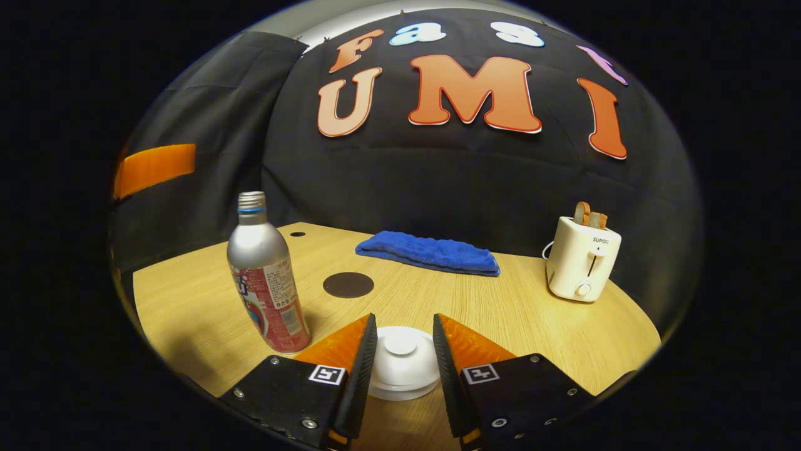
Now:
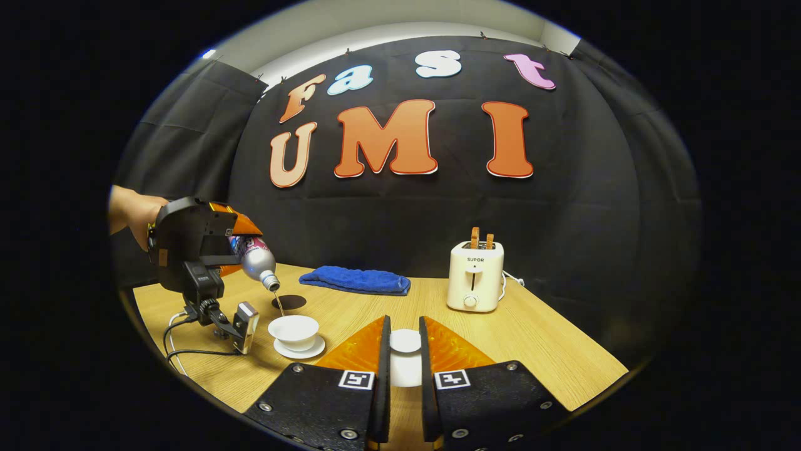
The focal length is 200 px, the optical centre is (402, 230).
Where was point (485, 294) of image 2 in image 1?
[598, 281]
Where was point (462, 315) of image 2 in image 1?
[567, 304]
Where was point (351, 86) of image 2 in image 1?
[420, 38]
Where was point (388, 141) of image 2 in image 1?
[481, 92]
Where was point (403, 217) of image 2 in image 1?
[498, 179]
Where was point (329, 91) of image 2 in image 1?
[392, 42]
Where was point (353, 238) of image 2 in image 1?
[430, 200]
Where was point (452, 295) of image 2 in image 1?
[562, 281]
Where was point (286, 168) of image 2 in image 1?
[340, 115]
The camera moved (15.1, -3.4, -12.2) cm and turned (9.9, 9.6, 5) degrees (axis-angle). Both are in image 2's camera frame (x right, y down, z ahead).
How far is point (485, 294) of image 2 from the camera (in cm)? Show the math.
Same point in image 1: (598, 281)
Lens distortion: too large to triangulate
Depth by eye ≈ 37.5 cm
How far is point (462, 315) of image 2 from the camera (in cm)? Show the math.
Same point in image 1: (567, 304)
Lens distortion: too large to triangulate
Depth by eye ≈ 38.9 cm
